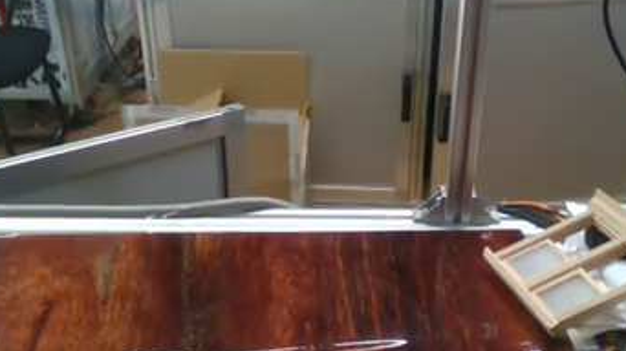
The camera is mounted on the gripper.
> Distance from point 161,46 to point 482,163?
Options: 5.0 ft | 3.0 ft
3.0 ft
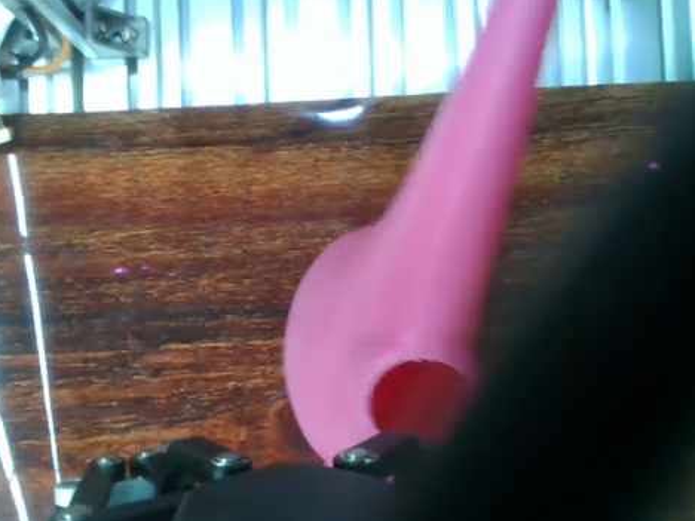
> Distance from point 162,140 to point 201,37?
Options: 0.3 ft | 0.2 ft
0.3 ft
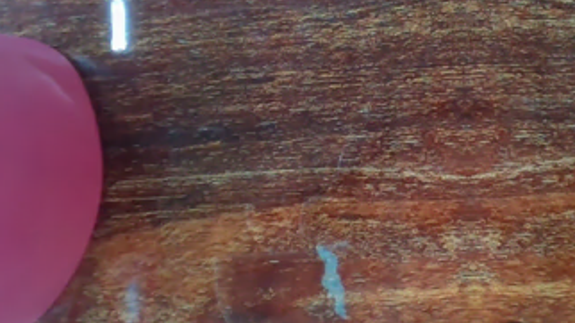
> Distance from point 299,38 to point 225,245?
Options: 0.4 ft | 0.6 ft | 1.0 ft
0.4 ft
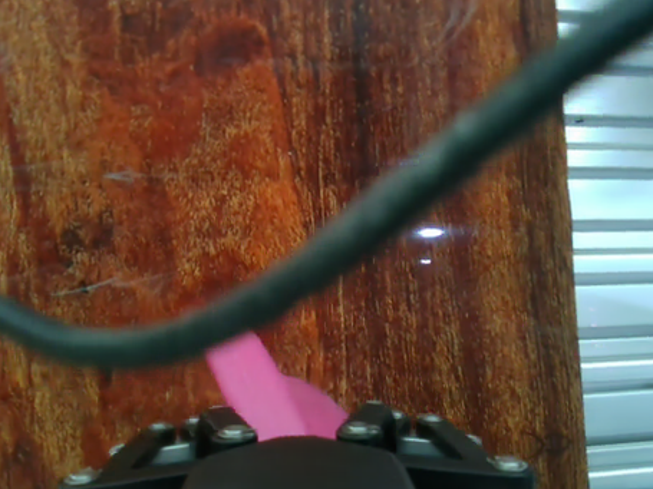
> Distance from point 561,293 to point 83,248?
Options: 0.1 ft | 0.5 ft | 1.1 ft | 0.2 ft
1.1 ft
